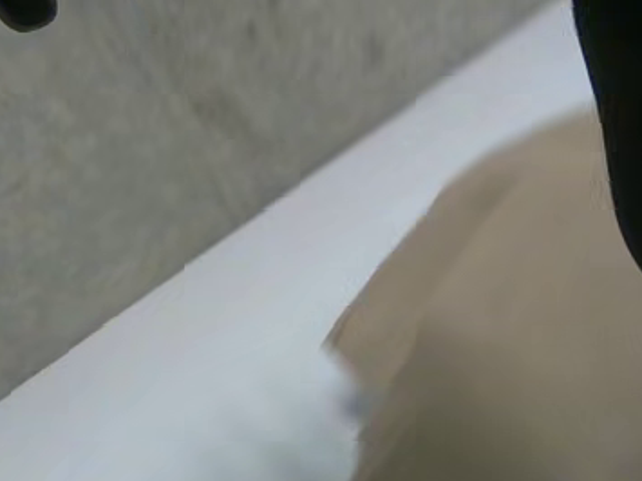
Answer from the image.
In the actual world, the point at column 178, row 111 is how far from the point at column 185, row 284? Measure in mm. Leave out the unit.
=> 158
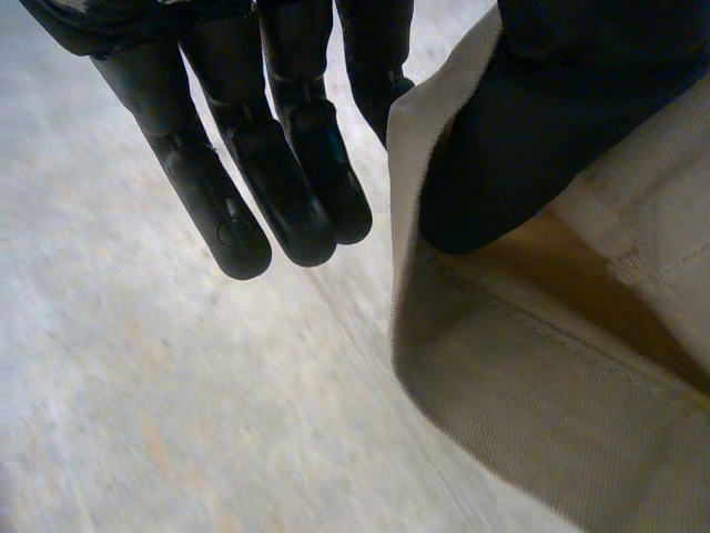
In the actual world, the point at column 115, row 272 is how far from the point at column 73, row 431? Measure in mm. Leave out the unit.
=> 262
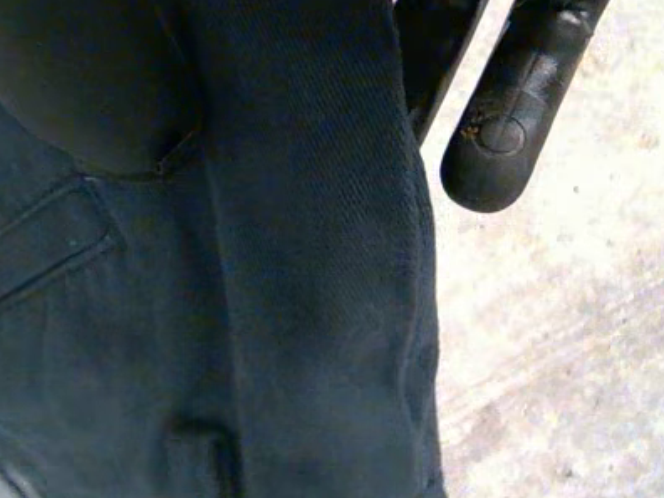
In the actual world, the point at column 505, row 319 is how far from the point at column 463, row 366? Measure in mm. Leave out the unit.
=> 68
